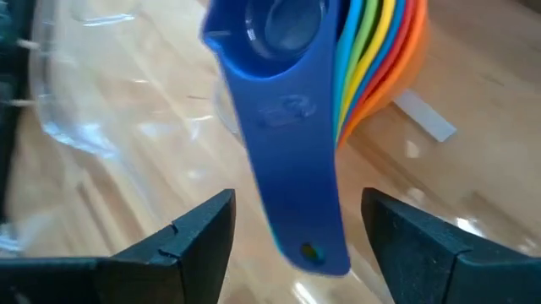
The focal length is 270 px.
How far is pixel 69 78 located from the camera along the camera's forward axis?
360 millimetres

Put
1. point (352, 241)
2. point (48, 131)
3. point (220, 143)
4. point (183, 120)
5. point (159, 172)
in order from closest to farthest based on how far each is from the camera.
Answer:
point (352, 241), point (220, 143), point (183, 120), point (159, 172), point (48, 131)

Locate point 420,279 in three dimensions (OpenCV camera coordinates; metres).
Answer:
(0.038, 0.033, 0.070)

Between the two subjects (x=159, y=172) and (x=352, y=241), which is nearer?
(x=352, y=241)

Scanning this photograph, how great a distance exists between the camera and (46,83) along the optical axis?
1.330 feet

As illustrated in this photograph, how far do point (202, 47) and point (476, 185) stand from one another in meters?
0.206

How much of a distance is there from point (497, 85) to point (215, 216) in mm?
133

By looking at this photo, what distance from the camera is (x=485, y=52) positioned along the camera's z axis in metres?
0.122

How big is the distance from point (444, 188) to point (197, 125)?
184mm

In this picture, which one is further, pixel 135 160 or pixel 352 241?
pixel 135 160

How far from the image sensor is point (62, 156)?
1.300 ft

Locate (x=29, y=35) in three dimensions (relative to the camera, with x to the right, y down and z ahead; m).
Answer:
(-0.361, -0.172, 0.398)

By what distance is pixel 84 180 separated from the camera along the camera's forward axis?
1.193ft

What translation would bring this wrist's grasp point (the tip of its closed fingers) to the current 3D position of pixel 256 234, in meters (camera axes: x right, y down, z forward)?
(-0.025, 0.044, 0.099)

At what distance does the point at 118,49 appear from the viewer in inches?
11.38

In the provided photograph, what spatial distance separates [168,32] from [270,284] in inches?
9.00

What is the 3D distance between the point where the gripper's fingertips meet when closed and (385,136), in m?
0.070

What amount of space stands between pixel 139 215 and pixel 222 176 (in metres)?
0.140

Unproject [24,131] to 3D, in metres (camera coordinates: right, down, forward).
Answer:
(-0.445, -0.038, 0.479)

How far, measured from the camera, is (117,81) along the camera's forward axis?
296 millimetres

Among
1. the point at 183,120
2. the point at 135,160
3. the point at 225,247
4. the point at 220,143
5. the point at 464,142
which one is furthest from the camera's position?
the point at 135,160

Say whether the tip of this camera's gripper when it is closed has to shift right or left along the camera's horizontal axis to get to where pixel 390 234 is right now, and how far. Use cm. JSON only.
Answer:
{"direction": "right", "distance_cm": 2.5}

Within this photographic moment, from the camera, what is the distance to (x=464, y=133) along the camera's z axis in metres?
0.129

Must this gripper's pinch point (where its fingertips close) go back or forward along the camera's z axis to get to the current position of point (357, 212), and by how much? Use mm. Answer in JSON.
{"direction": "forward", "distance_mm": 53}

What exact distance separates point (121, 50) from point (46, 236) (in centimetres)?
38.7

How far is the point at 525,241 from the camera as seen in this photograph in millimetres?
121

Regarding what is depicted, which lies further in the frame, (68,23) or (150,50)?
(68,23)
